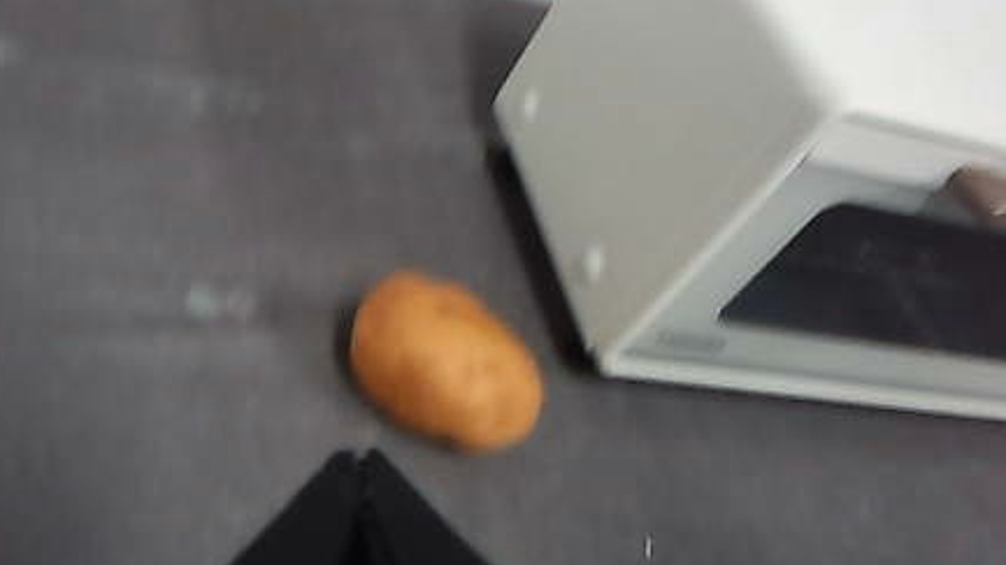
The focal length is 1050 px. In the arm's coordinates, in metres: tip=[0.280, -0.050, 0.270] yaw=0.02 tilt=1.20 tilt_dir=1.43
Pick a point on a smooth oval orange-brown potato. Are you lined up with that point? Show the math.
Smooth oval orange-brown potato: pixel (449, 363)
Spot straight below the gripper: below the image
Error right in the image ≈ 0.124 m
Error up in the image ≈ 0.233 m
Image right, in the arm's axes = (cos(yaw), sin(yaw)) = (cos(0.02), sin(0.02)) = (1.000, 0.020)
Image up, in the arm's axes = (-sin(yaw), cos(yaw)) = (-0.020, 1.000)
Move = error right × image right + error up × image up = 0.124 × (1.000, 0.020) + 0.233 × (-0.020, 1.000) = (0.119, 0.235) m
Target = tip + move = (0.280, -0.050) + (0.119, 0.235) = (0.399, 0.185) m
Distance to move = √(0.119² + 0.235²) = 0.263 m
Lined up (within 0.02 m)? 0.263 ≥ 0.02, so no
